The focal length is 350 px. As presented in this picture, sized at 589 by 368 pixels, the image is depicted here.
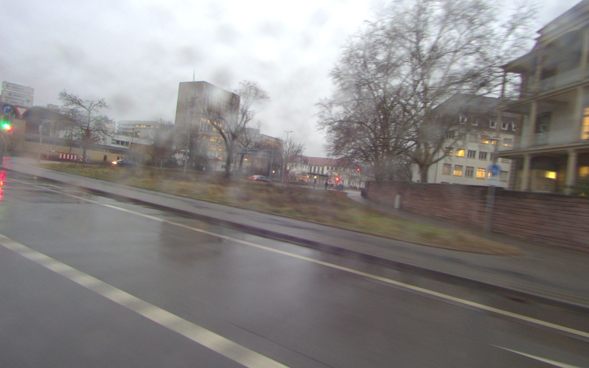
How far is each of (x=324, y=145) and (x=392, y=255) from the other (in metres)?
44.3

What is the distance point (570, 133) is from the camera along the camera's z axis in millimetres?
29050

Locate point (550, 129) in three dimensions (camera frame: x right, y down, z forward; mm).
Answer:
(22688, -4648, 31140)

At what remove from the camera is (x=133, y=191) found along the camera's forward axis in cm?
1620

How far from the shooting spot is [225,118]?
3695 cm

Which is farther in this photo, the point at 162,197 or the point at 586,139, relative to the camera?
the point at 586,139

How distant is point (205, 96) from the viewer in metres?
36.8

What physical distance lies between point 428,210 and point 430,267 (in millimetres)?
17237

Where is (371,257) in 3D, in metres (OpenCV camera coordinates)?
(1.87, 1.72, 8.55)

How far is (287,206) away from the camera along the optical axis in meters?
16.1

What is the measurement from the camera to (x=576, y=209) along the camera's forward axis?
46.8ft

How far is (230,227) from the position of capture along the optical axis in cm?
1084

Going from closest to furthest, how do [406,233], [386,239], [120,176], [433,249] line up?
[433,249]
[386,239]
[406,233]
[120,176]

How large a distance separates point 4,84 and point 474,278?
28.3m

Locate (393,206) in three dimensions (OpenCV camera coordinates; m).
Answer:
(8.90, 1.95, 31.56)

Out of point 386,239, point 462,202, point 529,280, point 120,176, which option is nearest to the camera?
point 529,280

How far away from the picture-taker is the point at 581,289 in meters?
7.69

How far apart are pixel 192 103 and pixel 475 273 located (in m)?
33.5

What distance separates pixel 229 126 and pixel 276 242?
97.3 feet

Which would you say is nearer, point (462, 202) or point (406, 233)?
point (406, 233)

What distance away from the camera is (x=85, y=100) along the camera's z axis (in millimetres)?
25165

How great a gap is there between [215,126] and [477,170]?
178 ft

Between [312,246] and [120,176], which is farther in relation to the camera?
[120,176]
